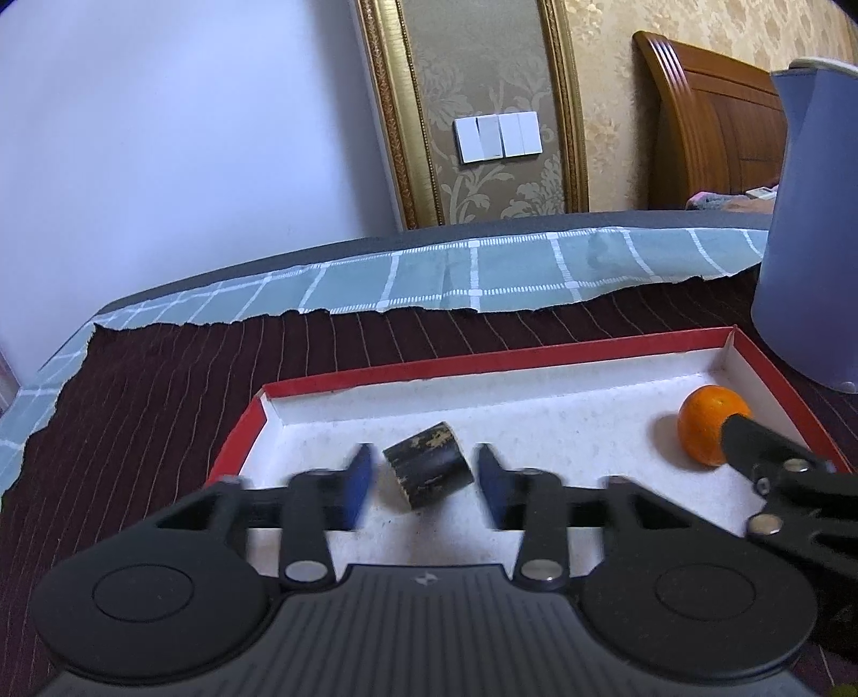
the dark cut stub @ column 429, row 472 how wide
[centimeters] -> approx. 3 cm
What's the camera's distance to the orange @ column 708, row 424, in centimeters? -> approx. 16 cm
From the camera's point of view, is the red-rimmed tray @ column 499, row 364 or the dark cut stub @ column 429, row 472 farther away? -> the red-rimmed tray
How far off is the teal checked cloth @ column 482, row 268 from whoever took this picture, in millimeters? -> approx. 401 mm
